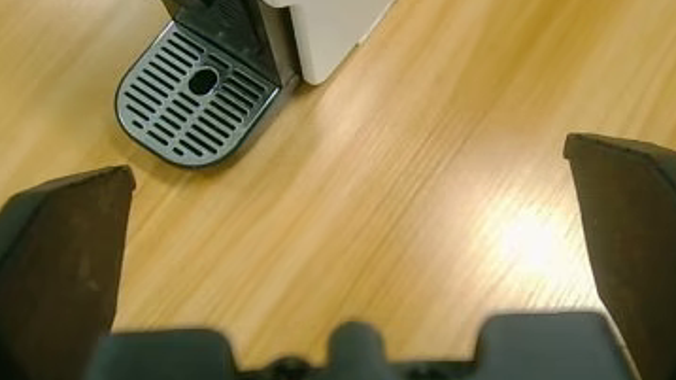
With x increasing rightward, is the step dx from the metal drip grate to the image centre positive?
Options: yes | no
yes
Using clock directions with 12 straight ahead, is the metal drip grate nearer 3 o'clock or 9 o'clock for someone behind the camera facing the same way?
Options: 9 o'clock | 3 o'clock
9 o'clock
